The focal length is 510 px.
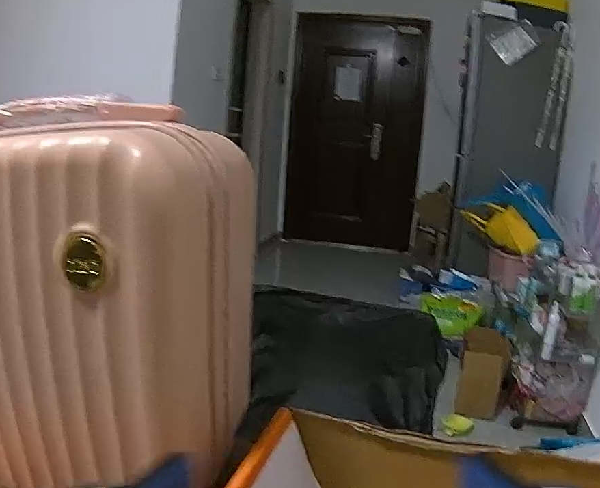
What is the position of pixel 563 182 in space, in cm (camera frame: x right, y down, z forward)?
(133.1, -36.2, 236.9)

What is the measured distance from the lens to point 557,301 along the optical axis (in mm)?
1632

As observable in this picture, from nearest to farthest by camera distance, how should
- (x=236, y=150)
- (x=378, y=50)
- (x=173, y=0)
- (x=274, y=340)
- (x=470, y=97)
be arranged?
(x=236, y=150) < (x=274, y=340) < (x=173, y=0) < (x=470, y=97) < (x=378, y=50)

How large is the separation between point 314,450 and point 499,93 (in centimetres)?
258.8

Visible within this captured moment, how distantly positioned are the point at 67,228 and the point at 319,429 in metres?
0.191

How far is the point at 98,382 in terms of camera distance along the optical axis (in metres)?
0.227

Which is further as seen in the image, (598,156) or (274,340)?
(598,156)

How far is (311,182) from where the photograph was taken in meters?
4.515

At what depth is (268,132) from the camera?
396.9 cm

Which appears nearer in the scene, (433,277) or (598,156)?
(598,156)

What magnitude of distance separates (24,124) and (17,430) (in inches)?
7.28

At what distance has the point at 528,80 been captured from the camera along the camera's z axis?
7.969ft

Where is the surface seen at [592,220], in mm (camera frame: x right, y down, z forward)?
(1221, -143, 1912)

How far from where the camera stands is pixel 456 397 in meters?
1.822

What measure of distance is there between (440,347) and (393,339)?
95 mm

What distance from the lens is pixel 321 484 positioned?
306 mm

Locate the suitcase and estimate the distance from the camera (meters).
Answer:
(37, 315), 0.226 meters

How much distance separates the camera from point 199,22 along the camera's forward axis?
2550 mm
